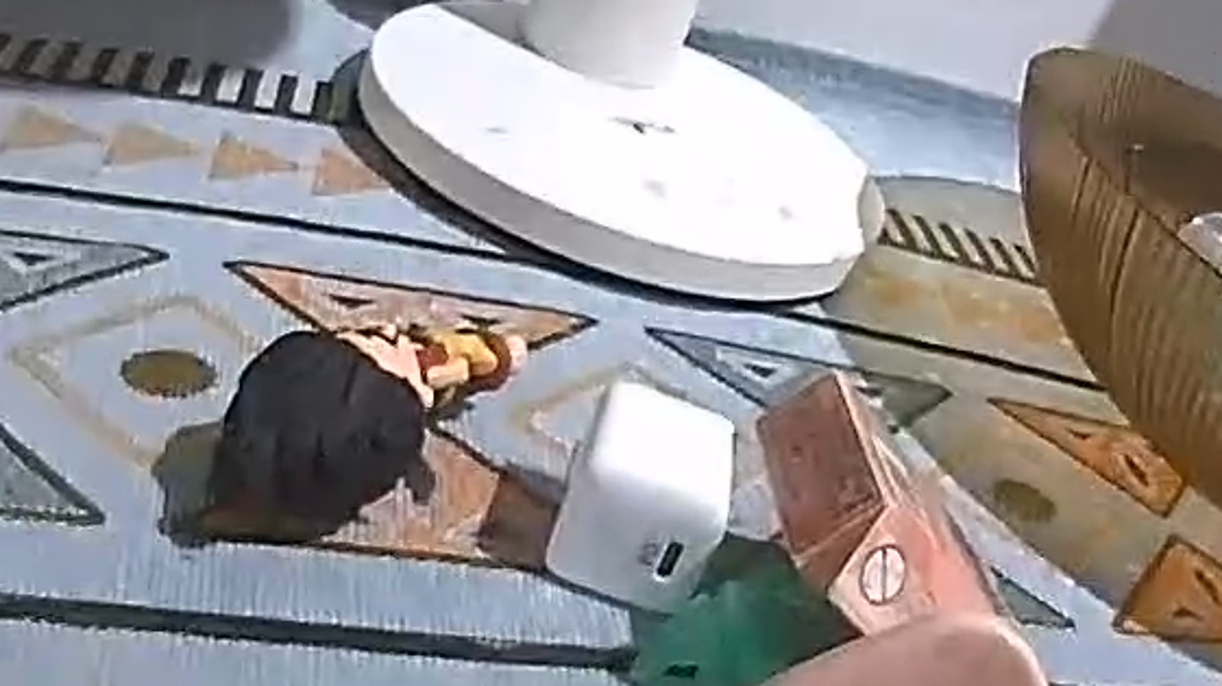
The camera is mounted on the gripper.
(1) Would a gripper moving from the dark figurine located at <323, 427> to the white charger cube located at <643, 497> need to go rightward in the frame?
Solution: yes
(2) To nest the white charger cube located at <643, 497> onto the dark figurine located at <323, 427>, which horizontal direction must the white charger cube located at <643, 497> move as the camera sees it: left or right?
Solution: left
